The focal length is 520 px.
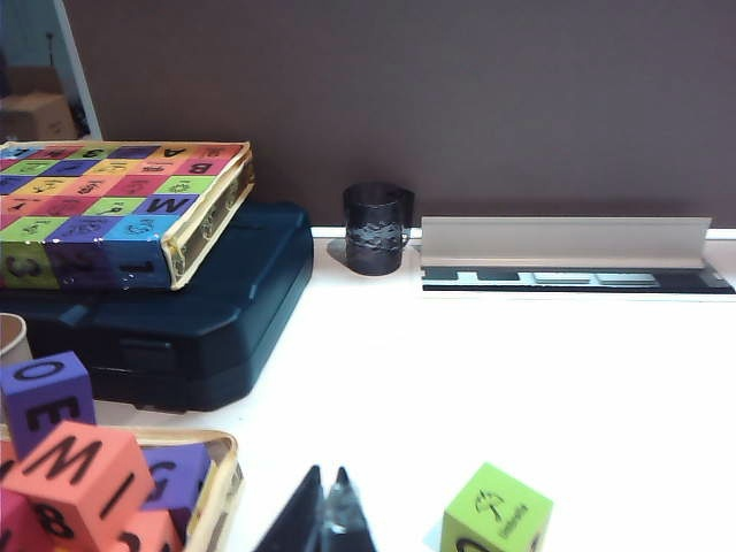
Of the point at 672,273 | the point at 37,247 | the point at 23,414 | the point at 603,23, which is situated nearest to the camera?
the point at 23,414

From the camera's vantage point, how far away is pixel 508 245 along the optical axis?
699 mm

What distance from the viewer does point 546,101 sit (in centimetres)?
62.8

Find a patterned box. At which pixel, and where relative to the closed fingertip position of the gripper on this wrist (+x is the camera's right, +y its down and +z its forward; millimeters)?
(128, 208), offset (-233, -104, 413)

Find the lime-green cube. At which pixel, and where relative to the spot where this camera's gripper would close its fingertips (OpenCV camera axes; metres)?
[495, 511], offset (0.083, 0.109, 0.234)

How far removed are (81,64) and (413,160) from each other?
0.418 m

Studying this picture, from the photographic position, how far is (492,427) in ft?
1.485

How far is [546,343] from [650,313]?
0.140 meters

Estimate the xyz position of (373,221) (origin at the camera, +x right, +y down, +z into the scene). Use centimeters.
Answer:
(-0.6, -6.9, 63.7)

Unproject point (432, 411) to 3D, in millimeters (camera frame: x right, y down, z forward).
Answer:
(50, 121, 470)

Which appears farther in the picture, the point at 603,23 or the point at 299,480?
the point at 603,23

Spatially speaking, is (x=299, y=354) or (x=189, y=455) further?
(x=299, y=354)

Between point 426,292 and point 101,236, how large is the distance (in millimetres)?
353

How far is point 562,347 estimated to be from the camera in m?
0.542

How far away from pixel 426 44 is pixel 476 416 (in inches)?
16.33

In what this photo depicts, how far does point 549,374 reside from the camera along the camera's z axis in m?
0.508

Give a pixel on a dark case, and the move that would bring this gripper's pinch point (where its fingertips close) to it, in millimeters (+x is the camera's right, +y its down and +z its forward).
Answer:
[184,312], offset (-158, -8, 359)

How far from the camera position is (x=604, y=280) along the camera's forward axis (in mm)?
653

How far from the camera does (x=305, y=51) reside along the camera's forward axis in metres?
0.609

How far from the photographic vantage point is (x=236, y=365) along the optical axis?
0.463 metres
